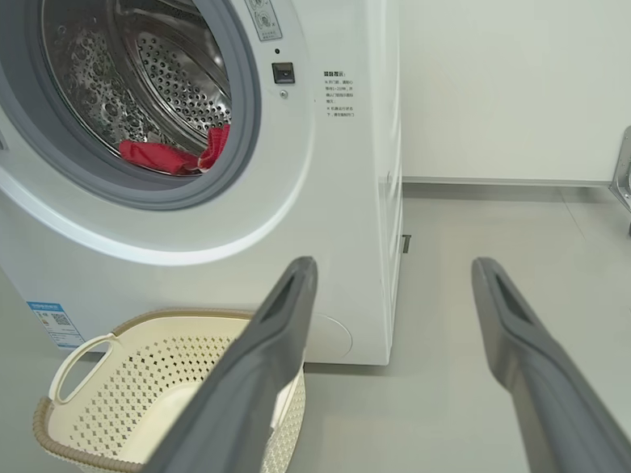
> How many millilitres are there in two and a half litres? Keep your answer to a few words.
2,500 millilitres
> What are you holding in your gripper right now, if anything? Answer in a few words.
Nothing, the gripper is empty.
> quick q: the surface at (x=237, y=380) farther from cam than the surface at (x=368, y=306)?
no
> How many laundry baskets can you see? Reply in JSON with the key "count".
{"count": 1}
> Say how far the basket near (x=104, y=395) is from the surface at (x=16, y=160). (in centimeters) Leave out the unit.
33
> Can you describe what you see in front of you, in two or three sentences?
A white front-loading washing machine stands with its drum open, and some red fabric lies inside. A cream laundry basket with holes and a tan rim sits on the grey floor in front of it. Two grey gripper fingers reach into the view from the bottom, and there is a plain white surface in the background.
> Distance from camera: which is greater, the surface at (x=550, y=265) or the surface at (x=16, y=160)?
surface at (x=550, y=265)
